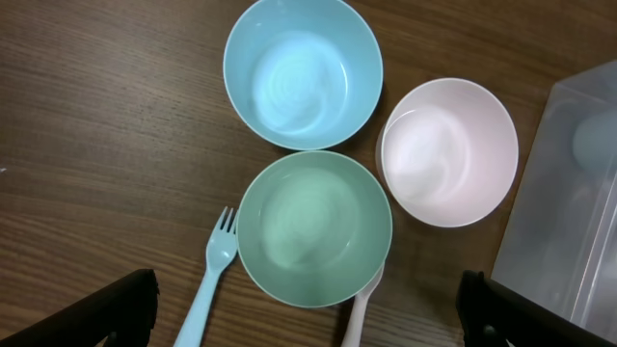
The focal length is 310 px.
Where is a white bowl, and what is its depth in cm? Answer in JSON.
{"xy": [446, 155], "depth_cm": 29.5}
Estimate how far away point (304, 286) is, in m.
0.257
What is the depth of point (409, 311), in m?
0.296
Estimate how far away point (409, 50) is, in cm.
29.1
